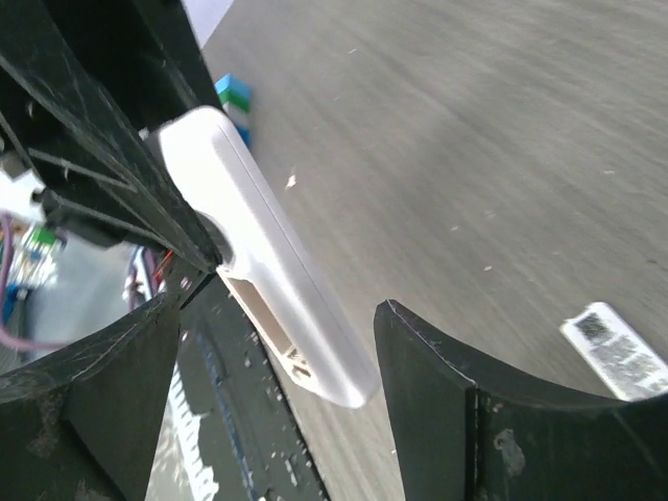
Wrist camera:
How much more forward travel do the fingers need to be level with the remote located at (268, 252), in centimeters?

1 cm

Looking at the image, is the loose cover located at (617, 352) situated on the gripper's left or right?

right

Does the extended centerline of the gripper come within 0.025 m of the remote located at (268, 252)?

yes

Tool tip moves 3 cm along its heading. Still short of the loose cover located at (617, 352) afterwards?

no

